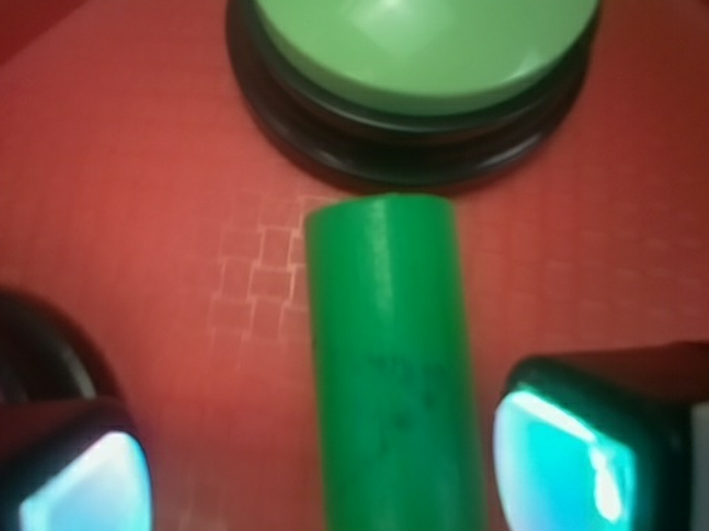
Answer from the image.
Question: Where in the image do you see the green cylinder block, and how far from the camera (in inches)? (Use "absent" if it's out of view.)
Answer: (397, 381), 3 in

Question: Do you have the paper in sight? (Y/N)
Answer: N

